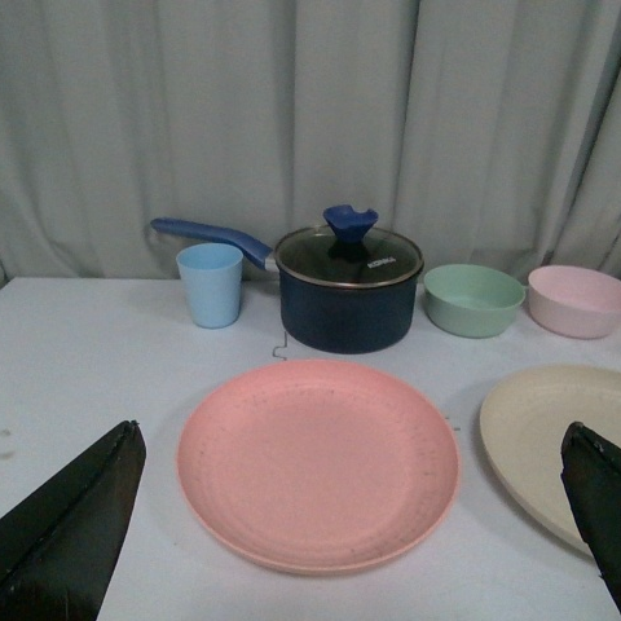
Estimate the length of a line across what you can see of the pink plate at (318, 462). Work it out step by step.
Real span ≈ 22.4 cm
Opposite edges: (177, 467), (458, 467)
Span in pixels = 458 - 177 = 281 px
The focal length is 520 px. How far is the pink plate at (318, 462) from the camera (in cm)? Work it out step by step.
Depth = focal length · real span / span in pixels = 520 · 22.4 / 281 = 41.5 cm
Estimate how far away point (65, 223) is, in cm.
66.5
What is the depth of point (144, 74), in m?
0.56
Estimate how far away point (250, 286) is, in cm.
72.9
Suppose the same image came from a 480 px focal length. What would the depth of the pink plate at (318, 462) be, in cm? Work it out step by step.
Depth = focal length · real span / span in pixels = 480 · 22.4 / 281 = 38.3 cm
